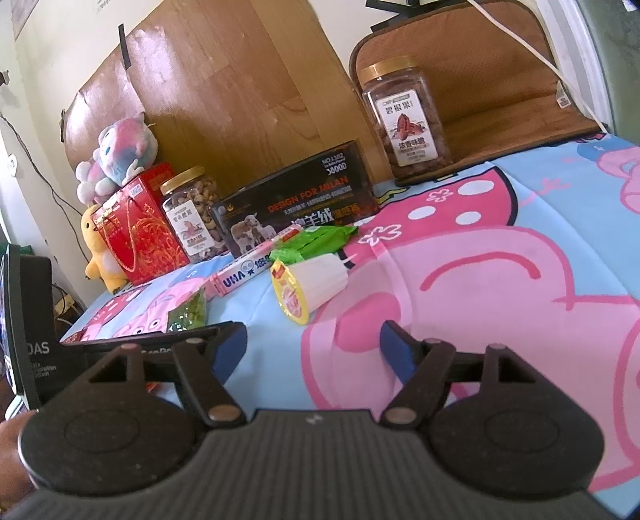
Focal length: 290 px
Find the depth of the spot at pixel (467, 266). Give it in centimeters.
17.4cm
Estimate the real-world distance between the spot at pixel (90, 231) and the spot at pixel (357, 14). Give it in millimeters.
712mm
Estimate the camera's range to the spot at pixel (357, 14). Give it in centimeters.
37.2cm
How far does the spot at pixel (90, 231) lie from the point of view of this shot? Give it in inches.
21.9in
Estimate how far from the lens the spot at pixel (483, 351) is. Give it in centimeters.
11.8cm
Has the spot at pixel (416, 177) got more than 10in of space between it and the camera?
yep
